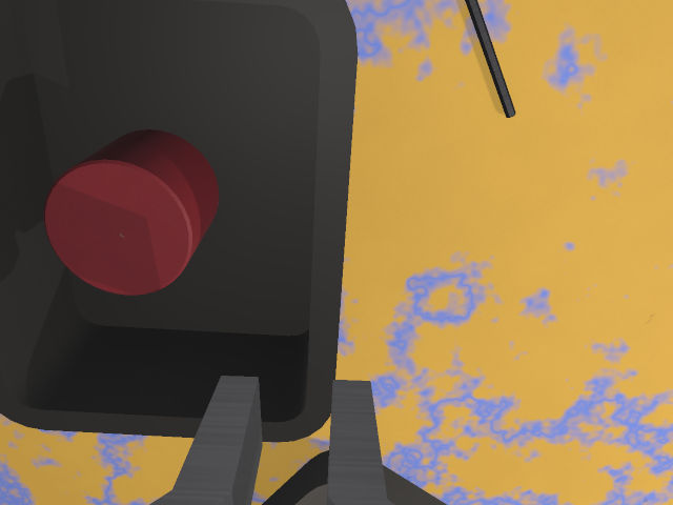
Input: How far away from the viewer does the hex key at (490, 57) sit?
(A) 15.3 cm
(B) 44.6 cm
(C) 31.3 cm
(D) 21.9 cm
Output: (A) 15.3 cm
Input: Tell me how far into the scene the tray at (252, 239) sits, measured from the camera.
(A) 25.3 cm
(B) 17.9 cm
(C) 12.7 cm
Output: (B) 17.9 cm
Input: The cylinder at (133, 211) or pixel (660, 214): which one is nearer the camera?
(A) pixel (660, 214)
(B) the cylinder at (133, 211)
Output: (B) the cylinder at (133, 211)
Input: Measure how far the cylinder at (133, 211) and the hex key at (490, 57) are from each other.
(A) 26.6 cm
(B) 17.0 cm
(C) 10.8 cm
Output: (C) 10.8 cm
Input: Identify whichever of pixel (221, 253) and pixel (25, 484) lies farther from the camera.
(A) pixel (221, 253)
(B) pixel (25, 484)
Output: (B) pixel (25, 484)
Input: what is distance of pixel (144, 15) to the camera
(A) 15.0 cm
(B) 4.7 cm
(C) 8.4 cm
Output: (A) 15.0 cm
